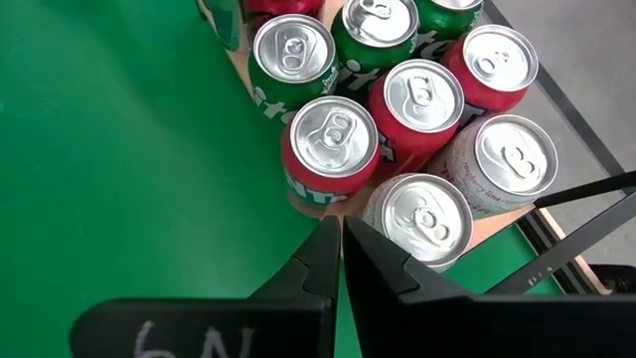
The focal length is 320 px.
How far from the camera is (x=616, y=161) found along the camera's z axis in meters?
1.30

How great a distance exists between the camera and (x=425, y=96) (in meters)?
0.21

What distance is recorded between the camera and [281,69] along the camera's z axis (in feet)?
0.69

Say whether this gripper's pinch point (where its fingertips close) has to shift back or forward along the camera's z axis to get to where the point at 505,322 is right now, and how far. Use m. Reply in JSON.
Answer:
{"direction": "back", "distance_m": 0.074}

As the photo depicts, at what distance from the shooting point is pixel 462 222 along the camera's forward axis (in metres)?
0.19

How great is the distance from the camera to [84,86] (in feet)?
1.22

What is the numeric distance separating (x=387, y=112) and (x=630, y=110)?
177.5 cm

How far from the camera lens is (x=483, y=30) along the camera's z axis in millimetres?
228

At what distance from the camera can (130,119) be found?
36.5 centimetres

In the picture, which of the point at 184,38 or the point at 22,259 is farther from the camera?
the point at 184,38

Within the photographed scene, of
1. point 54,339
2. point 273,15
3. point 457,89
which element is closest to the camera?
point 457,89

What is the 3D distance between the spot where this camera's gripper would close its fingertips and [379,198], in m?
0.09

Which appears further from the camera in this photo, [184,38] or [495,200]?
[184,38]

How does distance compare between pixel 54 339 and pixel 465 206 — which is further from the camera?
pixel 54 339

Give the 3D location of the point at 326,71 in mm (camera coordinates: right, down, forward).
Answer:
(7, -69, 211)

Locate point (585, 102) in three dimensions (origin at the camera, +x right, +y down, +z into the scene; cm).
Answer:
(116.1, -31.6, 137.2)

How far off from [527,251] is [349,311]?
0.21 meters

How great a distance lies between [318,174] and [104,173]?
276 mm

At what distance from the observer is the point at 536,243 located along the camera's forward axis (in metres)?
0.35

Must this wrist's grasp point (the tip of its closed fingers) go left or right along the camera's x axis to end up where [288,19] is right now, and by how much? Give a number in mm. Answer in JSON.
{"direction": "left", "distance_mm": 29}

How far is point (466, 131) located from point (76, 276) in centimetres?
37.6

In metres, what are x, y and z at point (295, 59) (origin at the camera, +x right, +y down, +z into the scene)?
(-0.013, -0.077, 0.212)

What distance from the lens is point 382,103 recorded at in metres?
0.21

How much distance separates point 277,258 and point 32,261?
0.24 meters

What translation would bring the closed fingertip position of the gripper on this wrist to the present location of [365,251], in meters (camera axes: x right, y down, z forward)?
(0.001, 0.000, -0.030)

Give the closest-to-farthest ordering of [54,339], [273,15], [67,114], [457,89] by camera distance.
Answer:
[457,89], [273,15], [54,339], [67,114]

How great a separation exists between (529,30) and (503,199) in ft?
5.45
